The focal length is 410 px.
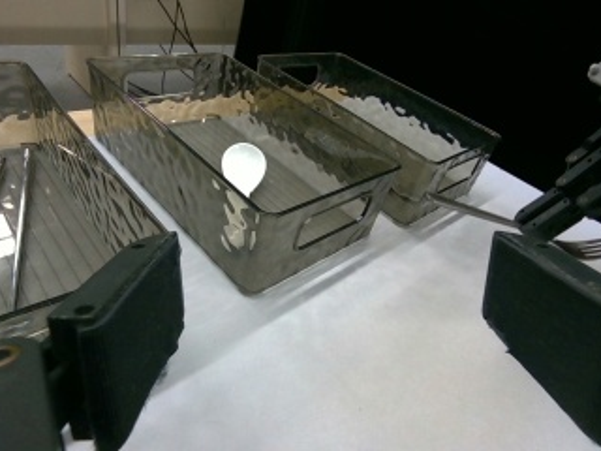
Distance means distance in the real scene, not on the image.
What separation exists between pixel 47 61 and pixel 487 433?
1842mm

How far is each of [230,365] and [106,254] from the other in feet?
0.401

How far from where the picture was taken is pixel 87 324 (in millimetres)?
65

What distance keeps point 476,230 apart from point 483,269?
0.066 meters

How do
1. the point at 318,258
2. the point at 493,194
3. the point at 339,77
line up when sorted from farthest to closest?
1. the point at 339,77
2. the point at 493,194
3. the point at 318,258

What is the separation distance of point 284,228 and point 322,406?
0.110m

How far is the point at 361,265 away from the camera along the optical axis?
0.349m

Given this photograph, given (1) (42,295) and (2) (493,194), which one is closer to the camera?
(1) (42,295)

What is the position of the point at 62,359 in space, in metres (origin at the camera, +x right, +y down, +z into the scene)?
(-0.039, 0.022, 0.067)

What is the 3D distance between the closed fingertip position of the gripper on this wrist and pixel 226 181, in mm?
164

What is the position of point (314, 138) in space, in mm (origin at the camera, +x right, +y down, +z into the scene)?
(14, -86, 400)

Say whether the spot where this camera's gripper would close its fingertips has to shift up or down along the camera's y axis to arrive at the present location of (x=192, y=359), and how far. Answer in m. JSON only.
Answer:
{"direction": "down", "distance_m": 0.073}

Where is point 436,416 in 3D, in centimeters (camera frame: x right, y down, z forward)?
(8.5, 11.9, 25.2)

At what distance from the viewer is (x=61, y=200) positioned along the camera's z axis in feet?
1.058

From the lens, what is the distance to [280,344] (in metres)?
0.267

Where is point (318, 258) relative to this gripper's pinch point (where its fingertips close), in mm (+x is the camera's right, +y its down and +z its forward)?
(4, 19, 217)

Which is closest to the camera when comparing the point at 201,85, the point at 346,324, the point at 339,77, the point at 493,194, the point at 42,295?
the point at 42,295

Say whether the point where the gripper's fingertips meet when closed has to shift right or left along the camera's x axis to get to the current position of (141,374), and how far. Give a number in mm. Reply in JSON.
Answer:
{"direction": "left", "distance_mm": 41}

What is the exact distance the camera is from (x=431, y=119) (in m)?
0.510

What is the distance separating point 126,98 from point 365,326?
25.9cm

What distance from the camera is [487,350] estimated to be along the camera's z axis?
0.304 metres

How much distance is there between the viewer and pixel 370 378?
263 mm

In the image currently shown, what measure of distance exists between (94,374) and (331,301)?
251mm

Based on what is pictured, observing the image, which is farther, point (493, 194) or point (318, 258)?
point (493, 194)

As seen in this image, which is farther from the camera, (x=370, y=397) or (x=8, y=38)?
(x=8, y=38)

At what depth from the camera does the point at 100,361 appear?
6.6 centimetres

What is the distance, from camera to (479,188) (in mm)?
517
